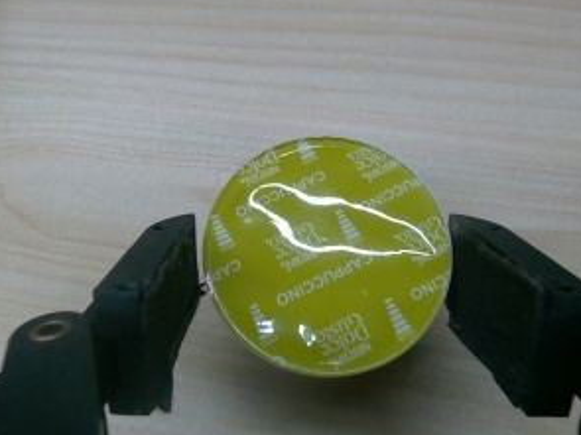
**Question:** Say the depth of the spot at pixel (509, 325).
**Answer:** Estimated at 0.072 metres.

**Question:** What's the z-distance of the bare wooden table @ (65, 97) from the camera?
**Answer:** Close to 0.149 metres.

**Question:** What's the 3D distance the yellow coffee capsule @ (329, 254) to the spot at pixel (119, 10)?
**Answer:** ~0.139 metres

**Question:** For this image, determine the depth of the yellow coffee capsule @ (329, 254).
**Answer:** Maybe 0.080 metres.

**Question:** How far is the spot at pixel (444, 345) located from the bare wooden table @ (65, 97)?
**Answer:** ~0.147 metres

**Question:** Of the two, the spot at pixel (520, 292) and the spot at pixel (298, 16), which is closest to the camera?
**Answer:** I'd say the spot at pixel (520, 292).

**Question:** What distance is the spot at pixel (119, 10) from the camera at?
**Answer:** It's 0.161 metres away.

